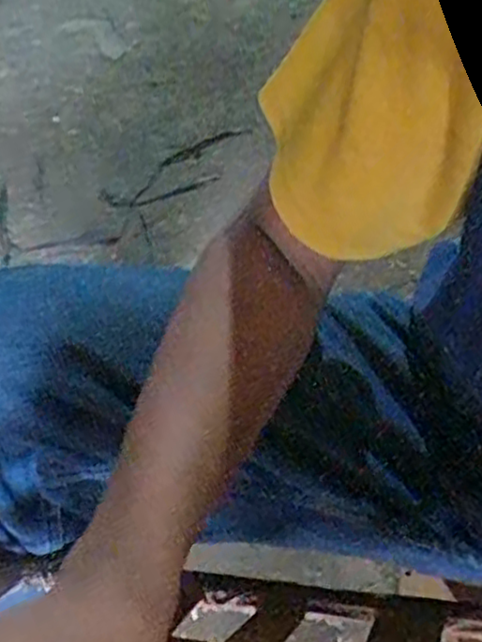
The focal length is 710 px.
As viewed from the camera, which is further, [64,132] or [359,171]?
[64,132]

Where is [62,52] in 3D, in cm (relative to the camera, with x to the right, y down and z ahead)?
(-37.1, -54.7, 153.4)

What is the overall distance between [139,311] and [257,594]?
0.182 m

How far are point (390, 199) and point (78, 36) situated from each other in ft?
4.610

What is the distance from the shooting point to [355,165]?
338 millimetres

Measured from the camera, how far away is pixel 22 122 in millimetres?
1412

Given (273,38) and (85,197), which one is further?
(273,38)

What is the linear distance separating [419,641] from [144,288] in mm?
244

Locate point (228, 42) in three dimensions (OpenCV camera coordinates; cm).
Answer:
(-3.2, -58.1, 160.9)

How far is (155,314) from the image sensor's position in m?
0.419

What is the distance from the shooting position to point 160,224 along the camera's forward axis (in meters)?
1.259

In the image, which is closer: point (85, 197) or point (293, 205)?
point (293, 205)

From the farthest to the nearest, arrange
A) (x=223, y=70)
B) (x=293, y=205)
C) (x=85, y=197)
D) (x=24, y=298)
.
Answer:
(x=223, y=70), (x=85, y=197), (x=24, y=298), (x=293, y=205)

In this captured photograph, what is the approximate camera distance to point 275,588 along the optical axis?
0.413 m

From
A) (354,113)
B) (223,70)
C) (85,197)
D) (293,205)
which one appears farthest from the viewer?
(223,70)

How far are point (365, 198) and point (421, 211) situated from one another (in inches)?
1.12

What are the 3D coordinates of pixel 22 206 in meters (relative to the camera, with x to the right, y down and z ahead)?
(-0.387, -0.199, 1.272)

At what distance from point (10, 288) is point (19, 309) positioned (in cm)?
1.7

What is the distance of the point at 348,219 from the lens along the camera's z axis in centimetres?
35.0

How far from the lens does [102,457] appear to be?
1.321ft

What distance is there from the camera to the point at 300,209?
358 mm

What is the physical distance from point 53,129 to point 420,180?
3.909ft

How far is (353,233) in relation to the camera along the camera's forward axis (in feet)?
1.164
